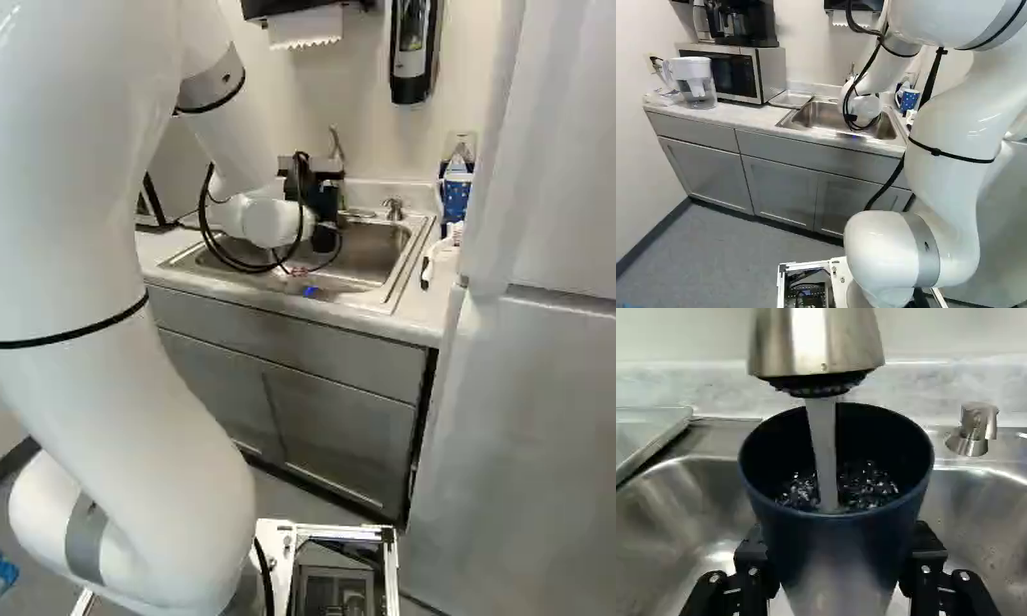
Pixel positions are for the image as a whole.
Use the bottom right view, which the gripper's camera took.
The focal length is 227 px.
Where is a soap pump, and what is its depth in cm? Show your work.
Pixel: (975, 429)
Edges: (963, 455), (986, 404)
Apparent size = sqrt((986 - 963)^2 + (455 - 404)^2) = 56 px
True size: about 6.8 cm
Depth = focal length * true size / apparent size = 227 * 6.8 / 56 = 27.6 cm
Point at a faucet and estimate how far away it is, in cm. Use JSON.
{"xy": [816, 315], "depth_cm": 7.1}
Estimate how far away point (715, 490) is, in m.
0.370
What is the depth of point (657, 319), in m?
0.368
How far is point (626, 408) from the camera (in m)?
0.440
